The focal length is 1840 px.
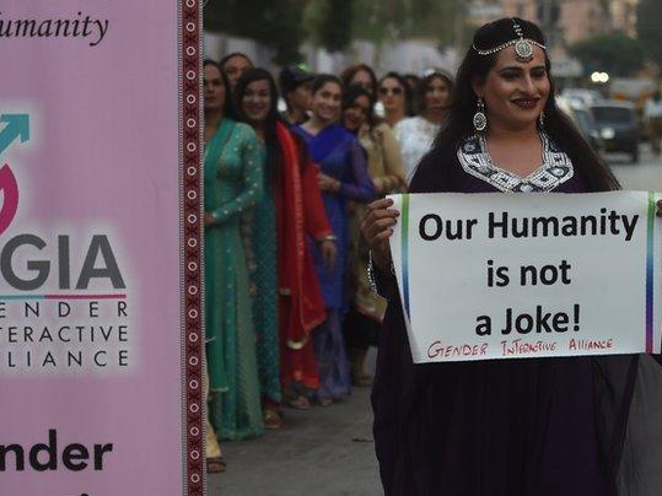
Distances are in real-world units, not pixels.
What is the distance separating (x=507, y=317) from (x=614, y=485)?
0.46m

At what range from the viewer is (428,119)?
37.3 ft

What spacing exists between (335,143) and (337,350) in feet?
3.60

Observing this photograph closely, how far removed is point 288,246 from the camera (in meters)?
9.08

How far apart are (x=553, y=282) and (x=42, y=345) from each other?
1165 millimetres

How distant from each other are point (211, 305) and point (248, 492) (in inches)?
47.4

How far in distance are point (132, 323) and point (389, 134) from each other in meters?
6.69

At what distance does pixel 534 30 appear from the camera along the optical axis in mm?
4272

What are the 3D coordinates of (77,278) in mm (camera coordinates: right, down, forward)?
(-528, 63, 3857)

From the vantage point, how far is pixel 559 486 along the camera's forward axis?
409 cm

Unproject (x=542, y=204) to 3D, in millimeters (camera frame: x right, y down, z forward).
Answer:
(479, -99, 4169)

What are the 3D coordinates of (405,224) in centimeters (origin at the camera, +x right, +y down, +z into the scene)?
(17, -5, 411)

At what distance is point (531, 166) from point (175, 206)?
0.92 meters

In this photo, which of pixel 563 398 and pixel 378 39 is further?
pixel 378 39

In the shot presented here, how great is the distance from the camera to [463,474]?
4189mm

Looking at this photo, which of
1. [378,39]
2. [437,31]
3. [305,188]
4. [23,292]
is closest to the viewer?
[23,292]

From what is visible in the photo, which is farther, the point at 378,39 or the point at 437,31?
the point at 437,31

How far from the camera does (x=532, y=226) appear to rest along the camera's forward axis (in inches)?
164

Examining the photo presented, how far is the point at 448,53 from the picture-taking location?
58675mm

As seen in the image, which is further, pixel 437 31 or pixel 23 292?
pixel 437 31

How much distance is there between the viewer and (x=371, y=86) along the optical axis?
1049cm

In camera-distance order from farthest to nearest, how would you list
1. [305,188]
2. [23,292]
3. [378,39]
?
1. [378,39]
2. [305,188]
3. [23,292]

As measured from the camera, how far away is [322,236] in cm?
919
